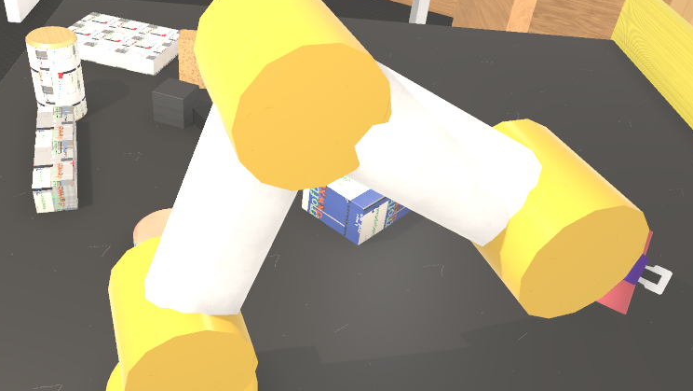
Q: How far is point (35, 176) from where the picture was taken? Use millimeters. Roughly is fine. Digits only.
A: 775
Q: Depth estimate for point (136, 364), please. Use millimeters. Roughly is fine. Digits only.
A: 457
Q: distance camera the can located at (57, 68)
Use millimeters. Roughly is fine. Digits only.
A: 887
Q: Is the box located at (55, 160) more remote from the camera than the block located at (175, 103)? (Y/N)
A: N
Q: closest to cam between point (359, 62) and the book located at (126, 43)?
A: point (359, 62)
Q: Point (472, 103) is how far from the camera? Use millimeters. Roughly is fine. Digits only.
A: 1137
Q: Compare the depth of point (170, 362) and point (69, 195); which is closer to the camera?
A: point (170, 362)
